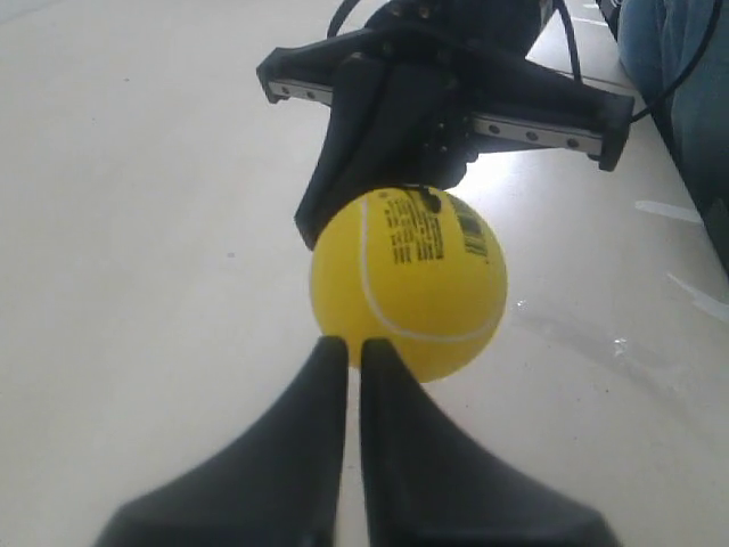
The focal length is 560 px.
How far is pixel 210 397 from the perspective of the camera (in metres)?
0.28

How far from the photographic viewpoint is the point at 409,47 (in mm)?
203

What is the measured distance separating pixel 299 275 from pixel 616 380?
19.4cm

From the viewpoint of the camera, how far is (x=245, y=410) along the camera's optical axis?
0.893ft

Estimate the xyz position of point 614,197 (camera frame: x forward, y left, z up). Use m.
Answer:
(0.469, -0.209, 0.042)

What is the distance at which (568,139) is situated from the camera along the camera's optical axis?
19.6 cm

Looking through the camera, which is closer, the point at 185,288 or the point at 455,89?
the point at 455,89

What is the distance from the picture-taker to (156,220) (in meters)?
0.38

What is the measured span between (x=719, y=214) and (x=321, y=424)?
1.565 feet

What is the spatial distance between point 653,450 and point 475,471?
0.27 meters

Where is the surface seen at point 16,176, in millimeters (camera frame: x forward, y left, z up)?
(395, 241, 50)

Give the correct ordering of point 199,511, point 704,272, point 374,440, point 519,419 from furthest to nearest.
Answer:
point 704,272, point 519,419, point 374,440, point 199,511

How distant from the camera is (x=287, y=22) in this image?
0.70m

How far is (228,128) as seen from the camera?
481 millimetres

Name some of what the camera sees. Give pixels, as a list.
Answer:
- ball [409, 285]

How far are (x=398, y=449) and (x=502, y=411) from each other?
237mm

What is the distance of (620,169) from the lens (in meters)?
0.51

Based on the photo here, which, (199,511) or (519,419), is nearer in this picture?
(199,511)
